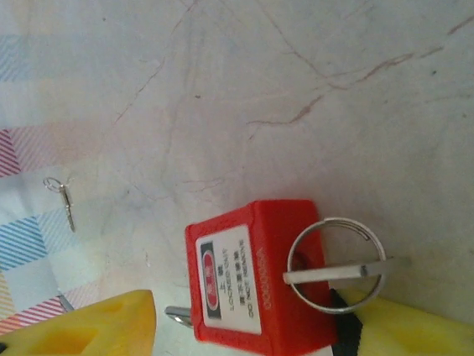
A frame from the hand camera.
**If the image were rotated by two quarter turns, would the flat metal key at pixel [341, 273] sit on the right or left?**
left

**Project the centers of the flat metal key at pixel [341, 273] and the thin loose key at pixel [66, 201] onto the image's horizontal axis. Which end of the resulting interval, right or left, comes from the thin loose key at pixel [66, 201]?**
left

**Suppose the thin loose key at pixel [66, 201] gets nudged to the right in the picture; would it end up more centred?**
yes

